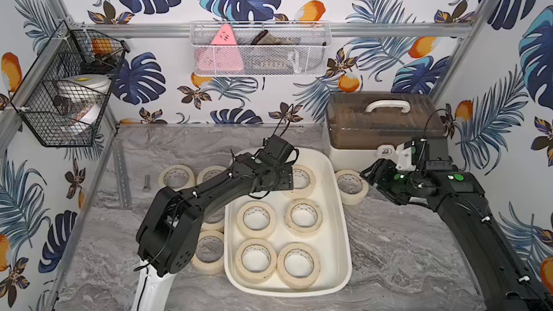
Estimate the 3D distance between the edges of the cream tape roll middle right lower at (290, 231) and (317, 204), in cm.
12.0
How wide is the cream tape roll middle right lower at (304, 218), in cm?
11.0
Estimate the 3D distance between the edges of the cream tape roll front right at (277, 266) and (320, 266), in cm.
11.8
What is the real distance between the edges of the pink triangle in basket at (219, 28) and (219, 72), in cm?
12.4
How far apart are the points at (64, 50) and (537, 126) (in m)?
1.222
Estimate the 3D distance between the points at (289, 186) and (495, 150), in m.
0.572
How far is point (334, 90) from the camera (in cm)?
114.8
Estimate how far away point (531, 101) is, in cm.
76.0
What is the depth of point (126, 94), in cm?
116.7
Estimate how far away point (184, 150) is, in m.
1.159
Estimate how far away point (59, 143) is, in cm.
79.8
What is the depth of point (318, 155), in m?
1.047
